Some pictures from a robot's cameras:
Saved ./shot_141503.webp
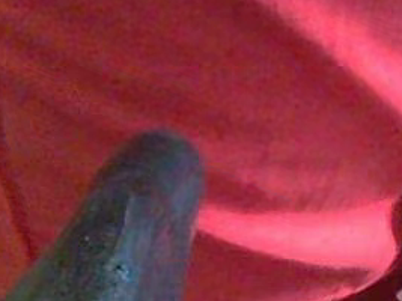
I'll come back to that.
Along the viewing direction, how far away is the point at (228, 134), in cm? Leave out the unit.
17.7
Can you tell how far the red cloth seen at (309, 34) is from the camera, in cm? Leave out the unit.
14.9
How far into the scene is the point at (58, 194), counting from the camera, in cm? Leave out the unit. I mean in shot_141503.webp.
19.8
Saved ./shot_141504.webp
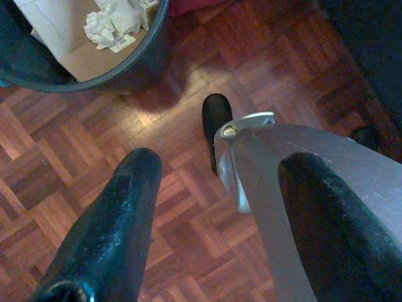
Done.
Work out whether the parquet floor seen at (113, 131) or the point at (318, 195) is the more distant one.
parquet floor seen at (113, 131)
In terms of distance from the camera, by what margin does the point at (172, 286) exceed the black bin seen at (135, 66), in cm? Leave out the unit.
30.9
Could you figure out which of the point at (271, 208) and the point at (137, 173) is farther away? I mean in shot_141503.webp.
point at (271, 208)
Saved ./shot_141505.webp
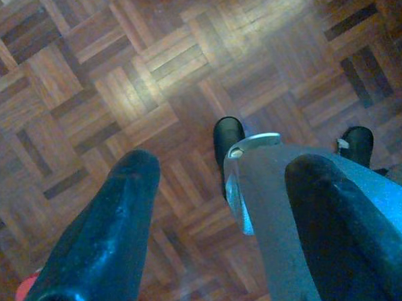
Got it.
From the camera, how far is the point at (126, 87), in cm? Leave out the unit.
62.8
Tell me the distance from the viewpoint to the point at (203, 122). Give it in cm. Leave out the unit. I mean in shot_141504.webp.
59.9
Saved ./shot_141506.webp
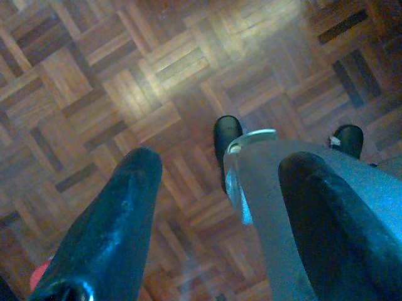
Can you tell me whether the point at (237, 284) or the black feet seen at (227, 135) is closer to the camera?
black feet seen at (227, 135)
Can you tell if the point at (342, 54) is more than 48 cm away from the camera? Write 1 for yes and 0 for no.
1
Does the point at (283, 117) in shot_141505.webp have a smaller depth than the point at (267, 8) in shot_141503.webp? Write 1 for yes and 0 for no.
0
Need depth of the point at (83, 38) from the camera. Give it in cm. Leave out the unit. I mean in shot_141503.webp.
14.3
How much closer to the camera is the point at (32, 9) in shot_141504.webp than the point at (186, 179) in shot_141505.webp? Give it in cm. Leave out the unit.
24.8
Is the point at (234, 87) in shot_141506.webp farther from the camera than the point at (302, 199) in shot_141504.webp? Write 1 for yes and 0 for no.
1
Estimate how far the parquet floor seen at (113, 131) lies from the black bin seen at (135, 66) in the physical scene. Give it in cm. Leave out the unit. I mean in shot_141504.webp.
30.1
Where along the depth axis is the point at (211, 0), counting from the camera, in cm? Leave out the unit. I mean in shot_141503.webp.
13.5
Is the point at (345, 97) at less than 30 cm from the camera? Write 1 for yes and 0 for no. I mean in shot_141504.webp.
0
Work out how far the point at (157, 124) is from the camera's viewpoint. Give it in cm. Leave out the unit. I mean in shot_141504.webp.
61.0
